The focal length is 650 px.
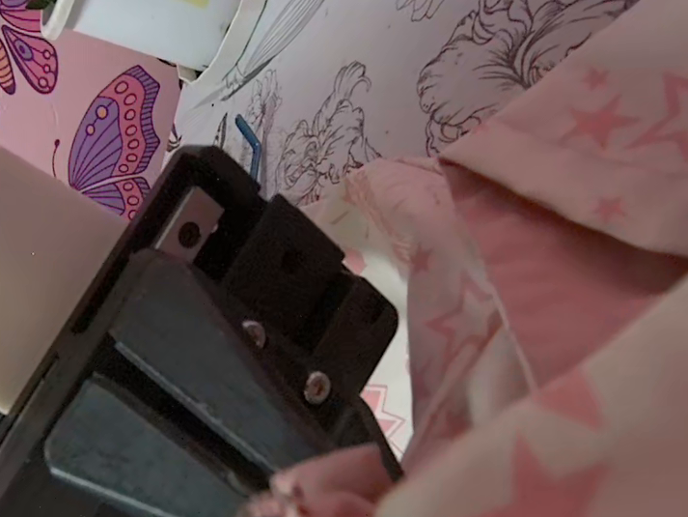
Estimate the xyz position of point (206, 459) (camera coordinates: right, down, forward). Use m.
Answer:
(-0.024, 0.032, 0.106)

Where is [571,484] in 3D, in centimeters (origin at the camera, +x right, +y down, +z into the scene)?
(2.1, 2.1, 7.0)

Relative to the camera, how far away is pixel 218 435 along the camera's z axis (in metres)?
0.110

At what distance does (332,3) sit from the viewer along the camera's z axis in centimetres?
41.5

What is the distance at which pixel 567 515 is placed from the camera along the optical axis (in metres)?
0.069

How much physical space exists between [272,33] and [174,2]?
0.078 meters

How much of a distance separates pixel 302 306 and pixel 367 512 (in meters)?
0.098

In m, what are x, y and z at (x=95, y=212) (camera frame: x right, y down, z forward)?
(-0.057, -0.010, 0.139)

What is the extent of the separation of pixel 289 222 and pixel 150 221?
35 mm

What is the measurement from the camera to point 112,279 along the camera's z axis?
141 millimetres

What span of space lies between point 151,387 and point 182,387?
0.037 ft

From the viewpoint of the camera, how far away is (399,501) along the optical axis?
6.9cm

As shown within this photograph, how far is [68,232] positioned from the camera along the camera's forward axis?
0.133 meters

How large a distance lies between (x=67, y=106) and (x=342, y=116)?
1.325ft

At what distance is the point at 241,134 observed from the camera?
491mm

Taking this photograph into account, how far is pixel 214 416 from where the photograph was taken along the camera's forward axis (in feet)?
0.352

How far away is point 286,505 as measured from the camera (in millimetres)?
73
